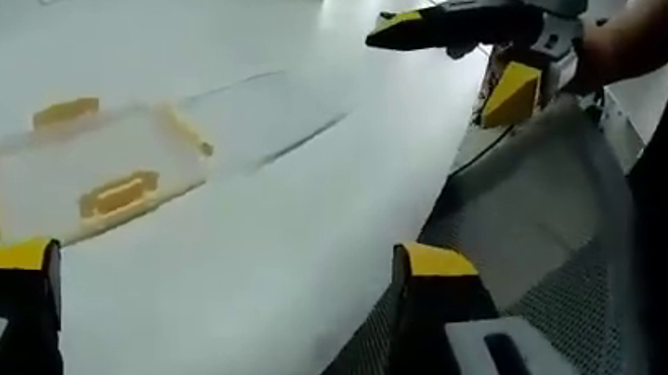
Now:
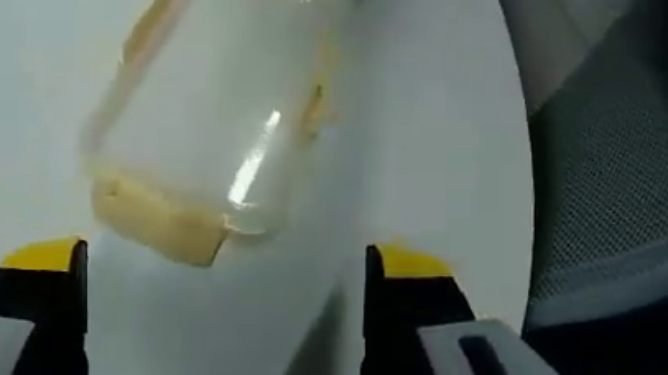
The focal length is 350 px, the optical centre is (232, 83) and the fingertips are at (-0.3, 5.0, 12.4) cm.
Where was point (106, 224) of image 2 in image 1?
out of view
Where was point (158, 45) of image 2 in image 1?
[67, 133]
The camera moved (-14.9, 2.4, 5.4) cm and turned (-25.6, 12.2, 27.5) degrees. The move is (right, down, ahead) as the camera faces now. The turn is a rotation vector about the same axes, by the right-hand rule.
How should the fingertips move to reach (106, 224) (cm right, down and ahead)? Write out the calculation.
Match in image 1: out of view, so can't triangulate
Depth ≈ 14.8 cm
Right of the camera ≈ -5.9 cm
Down from the camera ≈ 6.7 cm
From the fingertips = (right, down, depth) - fingertips = (-5.9, 6.7, 14.8) - (-0.3, 5.0, 12.4) = (-5.6, 1.7, 2.4) cm
Would closing now pinch that exact spot? no
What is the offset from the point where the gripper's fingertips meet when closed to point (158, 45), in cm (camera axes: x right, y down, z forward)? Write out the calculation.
Match in image 1: (67, 133)
Lens distortion: significant, but it mostly cancels in the depth
With the camera's turn undone = (67, 133) rotated by (25.6, -12.2, -27.5) degrees = (-20, 75)
Shift in x = -20 - 158 = -178 px
Pixels from centre = -20 - 232 = -252 px
Depth = (focal length · move right - pixels from centre · move ahead) / shift = (350 · (-14.9) - (-252) · 5.4) / (-178) = (-5215 - (-1360.8)) / (-178) = -3854.2 / (-178) = 21.7 cm
Right of the camera = (x - centre x) · depth / focal length = (158 - 232) · 21.7 / 350 = -4.6 cm
Down from the camera = (y - centre y) · depth / focal length = (45 - 83) · 21.7 / 350 = -2.4 cm
From the fingertips = (right, down, depth) - fingertips = (-4.6, -2.4, 21.7) - (-0.3, 5.0, 12.4) = (-4.3, -7.4, 9.3) cm
Would closing now pinch that exact spot? no
